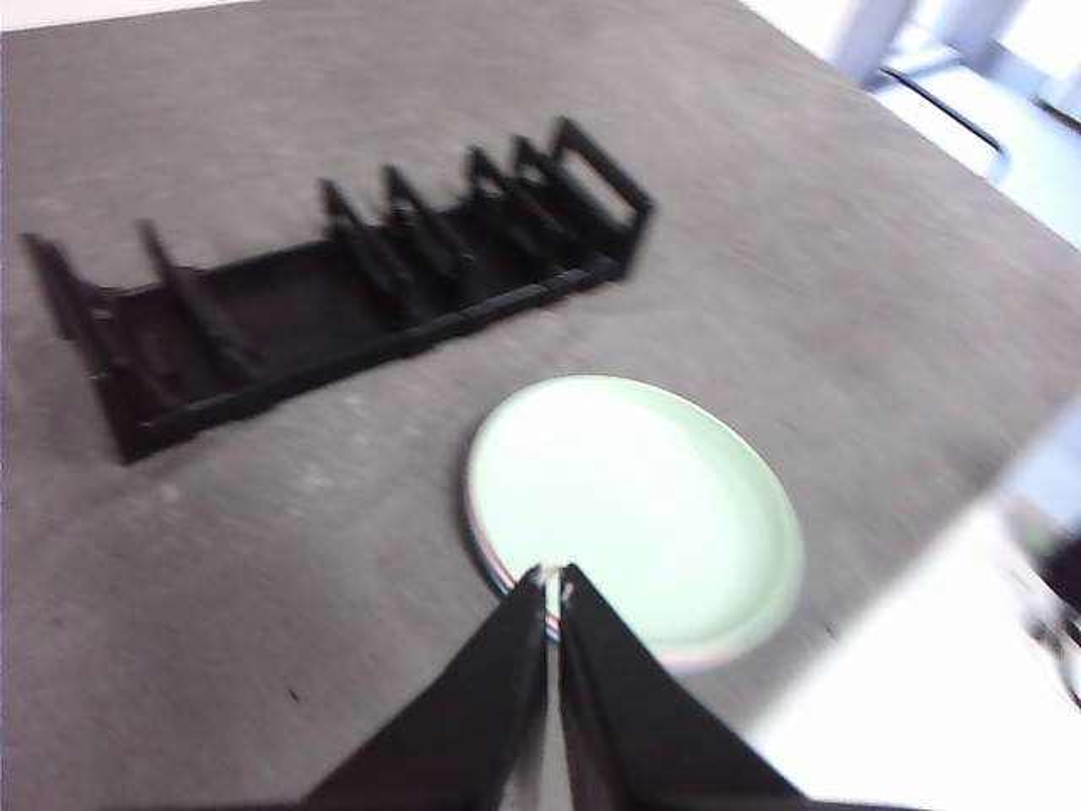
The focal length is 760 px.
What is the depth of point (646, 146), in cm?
78.2
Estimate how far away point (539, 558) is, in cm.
46.2
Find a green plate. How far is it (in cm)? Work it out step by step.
Pixel: (605, 473)
Edges: (475, 439), (798, 588)
Span in the image = √((798 - 475)² + (588 - 439)²) = 356 px
True span ≈ 22.0 cm
Depth = focal length × true span / span in the image = 760 × 22.0 / 356 = 47.0 cm
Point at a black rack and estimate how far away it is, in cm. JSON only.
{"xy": [196, 350], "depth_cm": 49.5}
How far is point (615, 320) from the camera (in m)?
0.62
